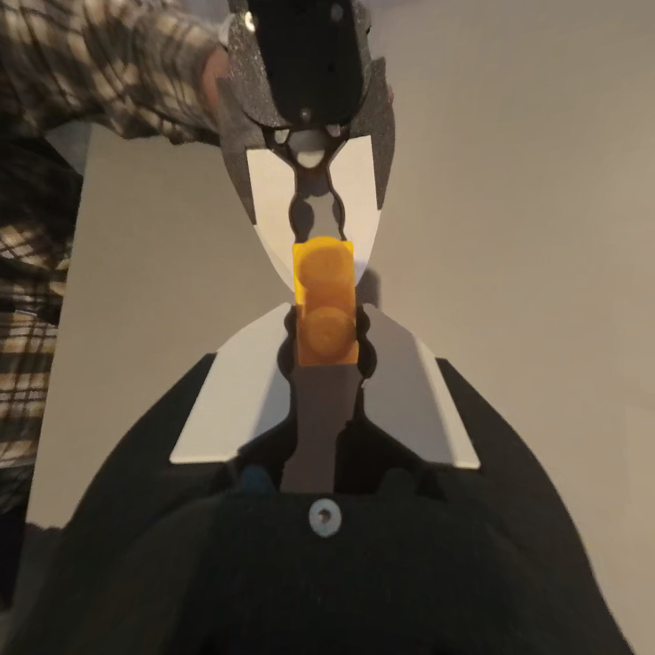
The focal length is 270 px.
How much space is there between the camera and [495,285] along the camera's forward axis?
226 millimetres

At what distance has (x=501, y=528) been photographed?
0.170 feet

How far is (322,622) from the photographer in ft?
0.126

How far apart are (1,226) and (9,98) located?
12.1cm

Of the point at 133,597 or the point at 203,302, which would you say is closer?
the point at 133,597

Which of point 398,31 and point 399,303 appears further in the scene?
point 398,31

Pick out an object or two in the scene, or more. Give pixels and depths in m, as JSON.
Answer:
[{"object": "plaid sleeve", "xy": [88, 71], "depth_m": 0.247}, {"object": "yellow block", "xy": [325, 333], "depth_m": 0.119}]

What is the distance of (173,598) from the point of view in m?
0.040

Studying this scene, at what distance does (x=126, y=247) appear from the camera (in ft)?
0.885

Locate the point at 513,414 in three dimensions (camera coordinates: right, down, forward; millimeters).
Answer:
(143, 67, 212)

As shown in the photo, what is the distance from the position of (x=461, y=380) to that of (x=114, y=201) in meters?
0.354

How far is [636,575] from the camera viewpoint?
0.621ft

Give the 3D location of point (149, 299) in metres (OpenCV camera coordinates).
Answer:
(-0.168, -0.027, 0.260)

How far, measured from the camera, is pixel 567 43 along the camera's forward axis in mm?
246

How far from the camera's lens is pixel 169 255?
0.865ft

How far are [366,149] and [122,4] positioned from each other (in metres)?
0.257

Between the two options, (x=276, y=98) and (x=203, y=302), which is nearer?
(x=276, y=98)

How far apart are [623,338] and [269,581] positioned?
0.950 feet
